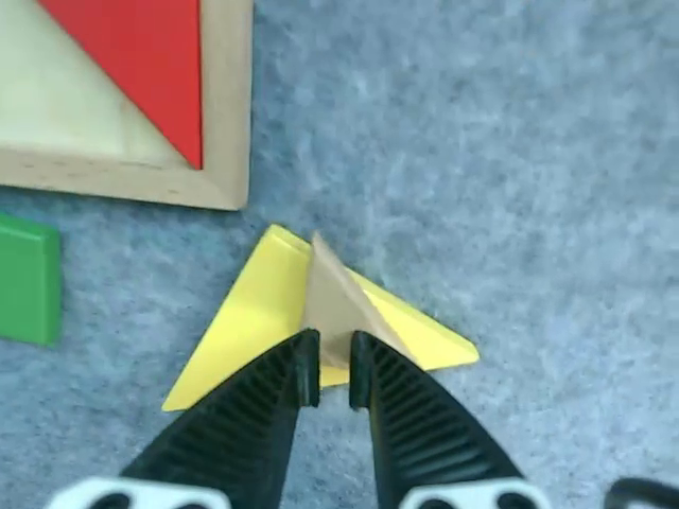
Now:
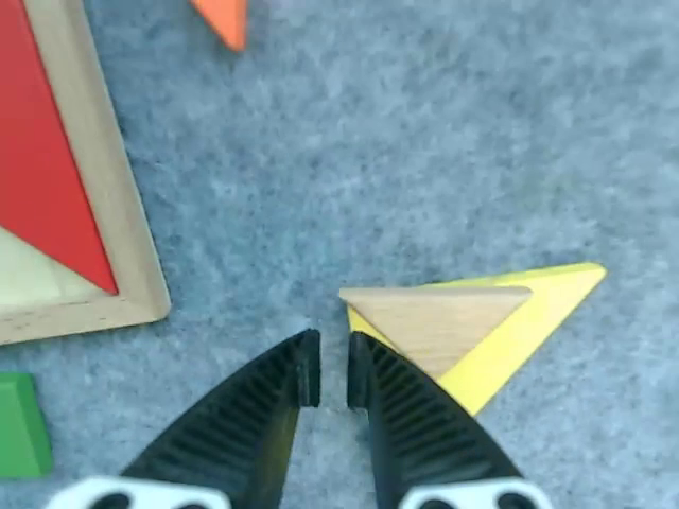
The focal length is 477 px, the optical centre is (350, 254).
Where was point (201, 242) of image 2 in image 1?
[309, 137]
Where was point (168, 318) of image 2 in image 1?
[242, 210]
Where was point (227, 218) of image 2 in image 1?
[343, 119]
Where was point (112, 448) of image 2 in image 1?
[130, 331]
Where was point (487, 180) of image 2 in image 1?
[629, 157]
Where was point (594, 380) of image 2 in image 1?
[637, 376]
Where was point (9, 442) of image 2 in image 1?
[16, 300]
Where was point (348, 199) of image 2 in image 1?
[481, 136]
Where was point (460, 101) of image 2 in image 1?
[639, 65]
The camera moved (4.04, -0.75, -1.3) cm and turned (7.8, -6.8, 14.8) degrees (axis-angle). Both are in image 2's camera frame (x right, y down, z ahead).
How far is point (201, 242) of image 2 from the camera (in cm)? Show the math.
In image 1: (309, 137)
Lens distortion: small
Corrected for the turn = (309, 137) rotated by (-7.8, 6.8, -14.8) degrees = (346, 211)
Shift in x = 346 - 201 = 145 px
Pixels from centre = 346 - 350 = -4 px
Depth = (focal length × move right - pixels from centre × move ahead) / shift = (477 × 4.04 - (-4) × (-1.3)) / 145 = (1927.08 - 5.2) / 145 = 1921.88 / 145 = 13.3 cm
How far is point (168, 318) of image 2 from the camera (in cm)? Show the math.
In image 1: (242, 210)
Lens distortion: small
Corrected for the turn = (242, 210) rotated by (-7.8, 6.8, -14.8) degrees = (300, 296)
Shift in x = 300 - 168 = 132 px
Pixels from centre = 300 - 350 = -50 px
Depth = (focal length × move right - pixels from centre × move ahead) / shift = (477 × 4.04 - (-50) × (-1.3)) / 132 = (1927.08 - 65) / 132 = 1862.08 / 132 = 14.1 cm
